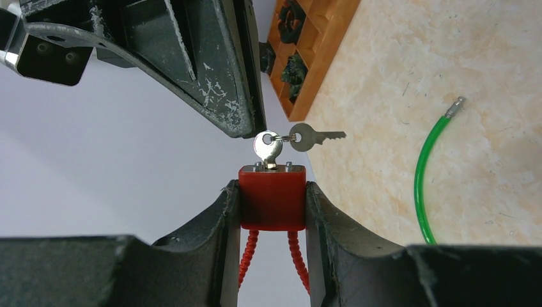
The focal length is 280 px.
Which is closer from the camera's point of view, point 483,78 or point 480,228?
point 483,78

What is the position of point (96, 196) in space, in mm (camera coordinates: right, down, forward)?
(-407, 98, 621)

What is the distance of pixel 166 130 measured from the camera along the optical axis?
2.380 feet

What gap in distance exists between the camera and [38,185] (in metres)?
0.596

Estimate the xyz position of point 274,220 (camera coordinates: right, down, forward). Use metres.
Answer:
(-0.001, 0.033, 0.134)

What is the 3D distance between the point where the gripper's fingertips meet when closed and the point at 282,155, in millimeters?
642

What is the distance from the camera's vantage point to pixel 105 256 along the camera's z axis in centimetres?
3.3

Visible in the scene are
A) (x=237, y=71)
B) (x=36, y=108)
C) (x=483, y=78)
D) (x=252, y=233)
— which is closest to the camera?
(x=237, y=71)

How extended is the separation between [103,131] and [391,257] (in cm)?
78.0

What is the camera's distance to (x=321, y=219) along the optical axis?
0.095 meters

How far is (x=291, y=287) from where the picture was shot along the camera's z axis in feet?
2.166

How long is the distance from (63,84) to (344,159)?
21.16 inches

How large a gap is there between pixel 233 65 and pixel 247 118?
0.077 ft

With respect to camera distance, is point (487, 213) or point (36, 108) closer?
point (487, 213)

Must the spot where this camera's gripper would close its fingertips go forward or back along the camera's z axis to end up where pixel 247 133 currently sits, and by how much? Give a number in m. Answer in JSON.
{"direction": "back", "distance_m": 0.027}

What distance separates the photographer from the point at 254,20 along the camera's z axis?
15.3 centimetres

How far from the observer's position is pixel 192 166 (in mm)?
708

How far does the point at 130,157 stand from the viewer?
674 mm

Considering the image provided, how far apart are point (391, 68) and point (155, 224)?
23.21 inches

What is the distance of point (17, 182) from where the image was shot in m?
0.588

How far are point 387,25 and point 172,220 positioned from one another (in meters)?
0.602

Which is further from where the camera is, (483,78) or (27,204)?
(27,204)

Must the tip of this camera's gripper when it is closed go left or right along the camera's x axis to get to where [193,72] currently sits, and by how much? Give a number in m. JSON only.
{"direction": "left", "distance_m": 0.037}

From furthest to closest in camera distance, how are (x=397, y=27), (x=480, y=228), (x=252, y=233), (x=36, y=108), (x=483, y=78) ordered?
(x=36, y=108) → (x=397, y=27) → (x=480, y=228) → (x=483, y=78) → (x=252, y=233)

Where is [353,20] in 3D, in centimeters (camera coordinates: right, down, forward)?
(15.5, -26.3, 54.5)

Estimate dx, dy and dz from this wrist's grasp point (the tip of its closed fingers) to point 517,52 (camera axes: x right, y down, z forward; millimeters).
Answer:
(274, -133, 160)
